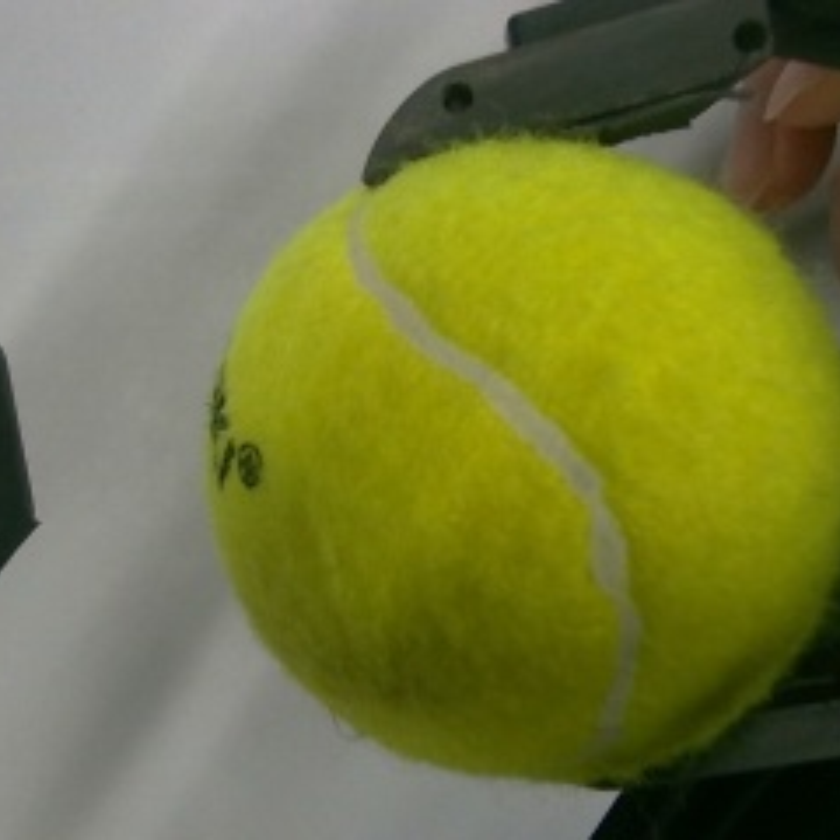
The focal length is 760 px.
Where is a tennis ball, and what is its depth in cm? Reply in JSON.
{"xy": [533, 481], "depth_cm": 5.8}
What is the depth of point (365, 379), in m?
0.064
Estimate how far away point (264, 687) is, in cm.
17.4
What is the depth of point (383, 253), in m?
0.068
